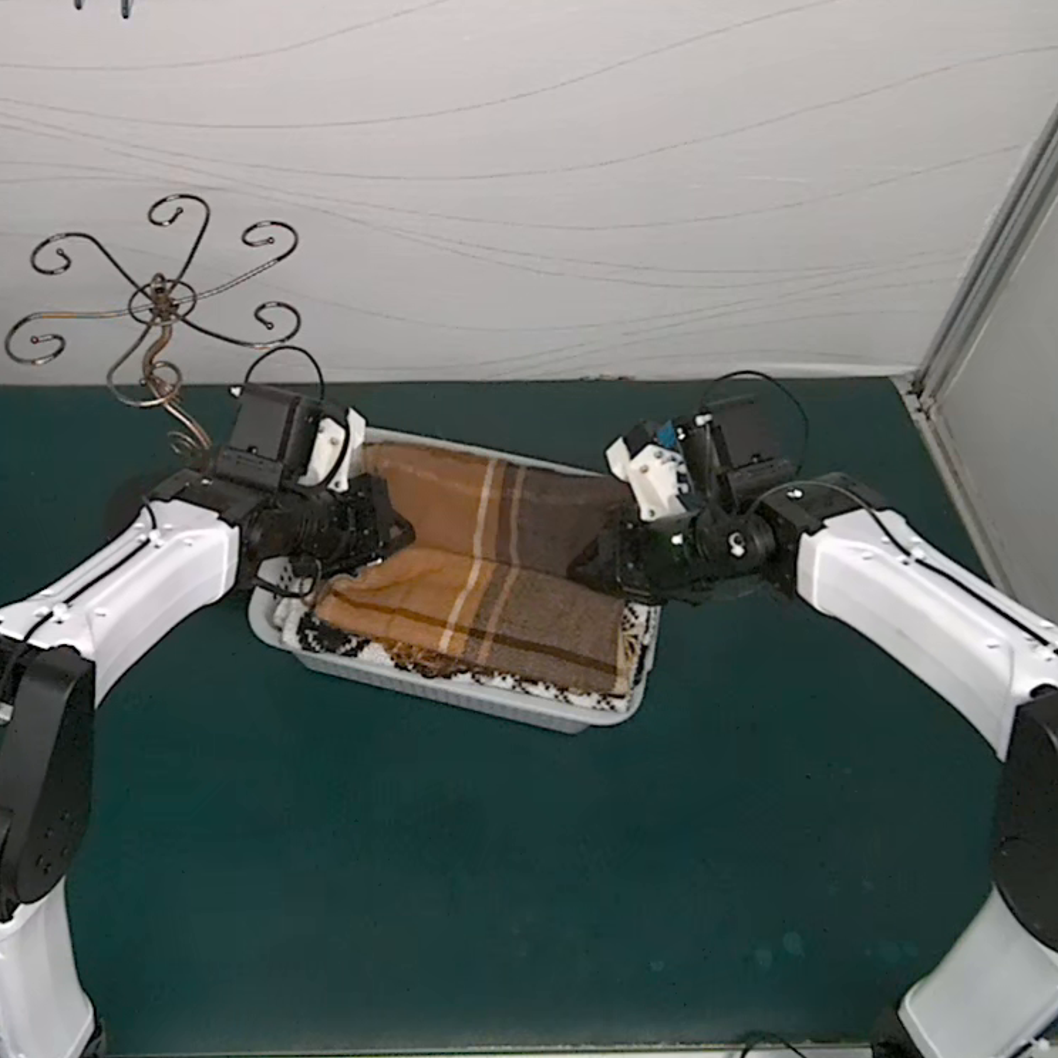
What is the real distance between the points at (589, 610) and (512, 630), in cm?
6.7
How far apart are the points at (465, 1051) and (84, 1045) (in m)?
0.290
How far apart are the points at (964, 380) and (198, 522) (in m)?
0.983
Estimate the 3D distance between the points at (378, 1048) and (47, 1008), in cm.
29.8
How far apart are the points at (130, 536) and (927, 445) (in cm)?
96.3
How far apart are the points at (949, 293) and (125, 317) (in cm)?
90.0
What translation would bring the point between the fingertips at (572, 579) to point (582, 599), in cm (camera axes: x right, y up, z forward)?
0.1, -1.2, -4.4
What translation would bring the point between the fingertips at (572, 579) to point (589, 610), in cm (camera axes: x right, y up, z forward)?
0.4, -2.0, -5.7
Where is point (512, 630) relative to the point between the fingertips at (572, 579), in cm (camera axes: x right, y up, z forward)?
-5.9, -3.4, -7.1
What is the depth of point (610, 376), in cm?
127.0
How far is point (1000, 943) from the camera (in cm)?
56.2
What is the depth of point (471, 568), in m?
0.876
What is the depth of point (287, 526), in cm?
72.6
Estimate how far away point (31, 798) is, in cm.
49.2
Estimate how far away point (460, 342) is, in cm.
119.6
